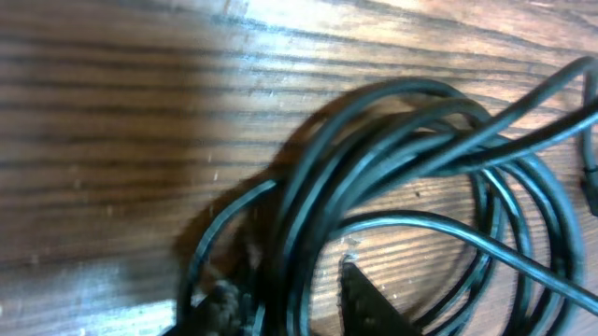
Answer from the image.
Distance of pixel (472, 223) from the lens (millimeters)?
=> The camera is 133 mm from pixel (472, 223).
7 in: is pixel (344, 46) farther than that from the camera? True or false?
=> false
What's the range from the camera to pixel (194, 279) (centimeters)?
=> Pixel (194, 279) sits about 8.8 cm away.
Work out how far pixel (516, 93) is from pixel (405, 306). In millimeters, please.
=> That's roughly 100 mm.
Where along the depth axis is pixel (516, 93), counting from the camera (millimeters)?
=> Pixel (516, 93) sits about 118 mm away.
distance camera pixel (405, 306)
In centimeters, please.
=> Roughly 13.5 cm from the viewpoint.
